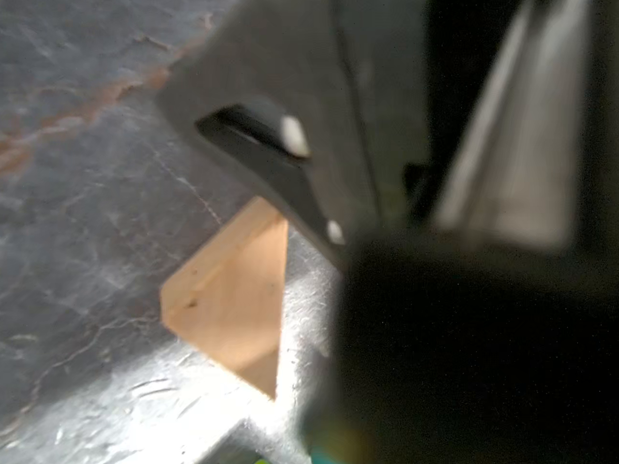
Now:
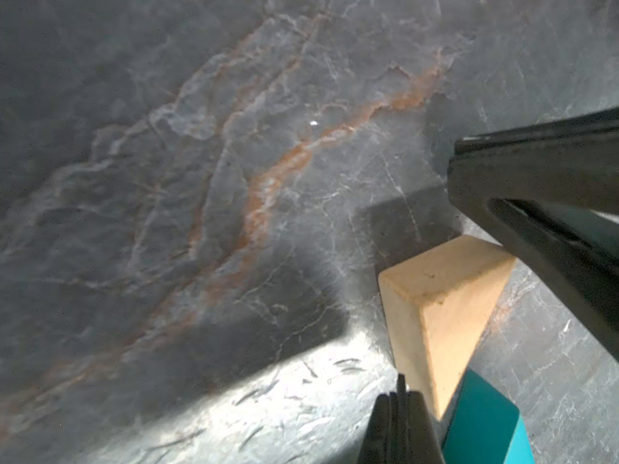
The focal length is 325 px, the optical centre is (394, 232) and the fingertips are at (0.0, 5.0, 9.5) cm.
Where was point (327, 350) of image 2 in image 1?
[114, 377]
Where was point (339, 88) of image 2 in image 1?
[57, 67]
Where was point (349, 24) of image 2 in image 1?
out of view
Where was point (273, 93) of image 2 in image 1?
out of view
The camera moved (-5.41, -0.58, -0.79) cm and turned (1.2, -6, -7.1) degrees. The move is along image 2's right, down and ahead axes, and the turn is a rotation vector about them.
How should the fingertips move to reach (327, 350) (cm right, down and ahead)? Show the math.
In image 1: (114, 377)
Lens distortion: small
With the camera's turn undone = (114, 377) rotated by (-1.2, 6, 7.1) degrees = (152, 342)
Shift in x = 152 - 327 = -175 px
Pixels from centre = 152 - 394 = -242 px
Depth = (focal length * move right - pixels from centre * move ahead) / shift = (325 * (-5.41) - (-242) * (-0.79)) / (-175) = (-1758.25 - 191.18) / (-175) = -1949.43 / (-175) = 11.1 cm
Right of the camera ~ -2.3 cm
Down from the camera ~ 3.8 cm
Offset = (right, down, depth) - fingertips = (-2.3, 3.8, 11.1) - (0.0, 5.0, 9.5) = (-2.3, -1.2, 1.6) cm
If I closed now, would that point be between the fingertips? no
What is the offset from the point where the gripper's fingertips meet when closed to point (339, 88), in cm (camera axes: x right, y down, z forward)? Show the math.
In image 1: (57, 67)
Lens distortion: small
With the camera's turn undone = (57, 67) rotated by (-1.2, 6, 7.1) degrees = (143, 56)
Shift in x = 143 - 339 = -196 px
Pixels from centre = 143 - 394 = -251 px
Depth = (focal length * move right - pixels from centre * move ahead) / shift = (325 * (-5.41) - (-251) * (-0.79)) / (-196) = (-1758.25 - 198.29) / (-196) = -1956.54 / (-196) = 10.0 cm
Right of the camera ~ -1.7 cm
Down from the camera ~ -4.1 cm
Offset = (right, down, depth) - fingertips = (-1.7, -4.1, 10.0) - (0.0, 5.0, 9.5) = (-1.7, -9.1, 0.5) cm
If I closed now, would that point be between the fingertips? no
